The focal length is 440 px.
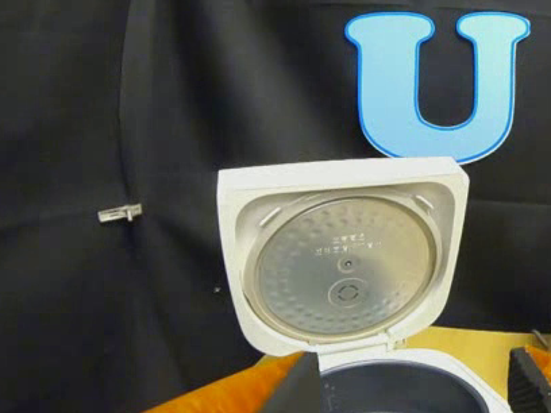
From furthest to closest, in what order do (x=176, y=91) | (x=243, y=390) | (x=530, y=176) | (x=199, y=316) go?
1. (x=199, y=316)
2. (x=176, y=91)
3. (x=530, y=176)
4. (x=243, y=390)

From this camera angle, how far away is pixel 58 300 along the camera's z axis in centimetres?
83.7

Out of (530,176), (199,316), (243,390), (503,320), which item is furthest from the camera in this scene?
(199,316)

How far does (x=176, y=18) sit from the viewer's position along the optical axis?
33.76 inches

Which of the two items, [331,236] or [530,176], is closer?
[331,236]

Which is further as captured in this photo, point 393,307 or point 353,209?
point 393,307

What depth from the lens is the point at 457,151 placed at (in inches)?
27.21

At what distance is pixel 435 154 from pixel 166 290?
28.30 inches

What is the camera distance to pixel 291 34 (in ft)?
2.52

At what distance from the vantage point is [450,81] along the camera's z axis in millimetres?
666

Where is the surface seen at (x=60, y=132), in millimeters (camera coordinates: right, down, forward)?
(-456, -149, 809)

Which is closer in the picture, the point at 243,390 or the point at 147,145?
the point at 243,390

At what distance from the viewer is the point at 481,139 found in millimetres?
668

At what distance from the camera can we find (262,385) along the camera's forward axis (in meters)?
0.13

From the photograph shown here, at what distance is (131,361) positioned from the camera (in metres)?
0.99

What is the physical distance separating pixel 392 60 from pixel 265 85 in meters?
0.25

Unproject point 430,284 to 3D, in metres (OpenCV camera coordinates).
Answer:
(0.169, 0.103, 0.458)

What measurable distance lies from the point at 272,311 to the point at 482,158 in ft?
1.57

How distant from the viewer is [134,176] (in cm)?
95.6

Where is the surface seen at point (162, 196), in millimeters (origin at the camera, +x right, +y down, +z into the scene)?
(-261, -20, 973)

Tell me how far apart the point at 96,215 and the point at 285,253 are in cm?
64.3

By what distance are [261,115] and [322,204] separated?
481 mm

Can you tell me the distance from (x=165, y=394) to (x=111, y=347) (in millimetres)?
253
